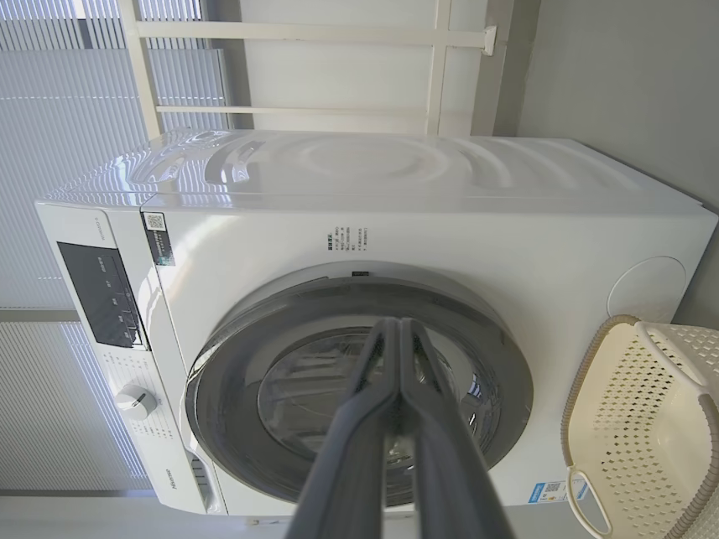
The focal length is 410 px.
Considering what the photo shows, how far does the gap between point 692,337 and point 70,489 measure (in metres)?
2.410

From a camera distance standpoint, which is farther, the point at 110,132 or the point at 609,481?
the point at 110,132

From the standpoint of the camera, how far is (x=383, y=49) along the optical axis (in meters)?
1.096

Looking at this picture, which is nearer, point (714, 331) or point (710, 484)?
point (710, 484)

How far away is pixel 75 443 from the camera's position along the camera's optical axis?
5.830 feet

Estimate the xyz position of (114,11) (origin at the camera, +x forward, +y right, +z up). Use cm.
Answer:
(106.1, -62.4, 65.9)

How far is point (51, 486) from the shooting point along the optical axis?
1905mm

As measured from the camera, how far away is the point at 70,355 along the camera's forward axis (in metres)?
1.559

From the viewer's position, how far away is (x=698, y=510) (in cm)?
34.4

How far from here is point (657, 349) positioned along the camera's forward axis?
394 mm

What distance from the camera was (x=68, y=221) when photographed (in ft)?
1.520

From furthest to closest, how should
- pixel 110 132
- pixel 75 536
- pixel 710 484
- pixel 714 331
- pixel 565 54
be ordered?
pixel 75 536, pixel 110 132, pixel 565 54, pixel 714 331, pixel 710 484

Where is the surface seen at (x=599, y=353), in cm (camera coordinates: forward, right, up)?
(54.5, 32.5, -11.4)

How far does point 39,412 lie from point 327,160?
5.886ft

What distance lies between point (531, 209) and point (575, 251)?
3.11 inches

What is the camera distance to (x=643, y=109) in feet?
2.011

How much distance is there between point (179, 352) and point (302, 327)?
0.178 m

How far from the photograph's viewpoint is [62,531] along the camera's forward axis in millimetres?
1730

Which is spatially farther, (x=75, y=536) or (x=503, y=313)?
(x=75, y=536)

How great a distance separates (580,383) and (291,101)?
1000mm

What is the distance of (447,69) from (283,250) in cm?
91.5

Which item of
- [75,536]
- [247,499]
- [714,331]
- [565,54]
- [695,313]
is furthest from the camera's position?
[75,536]

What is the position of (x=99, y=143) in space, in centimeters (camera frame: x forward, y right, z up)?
(122.1, -74.7, 36.3)
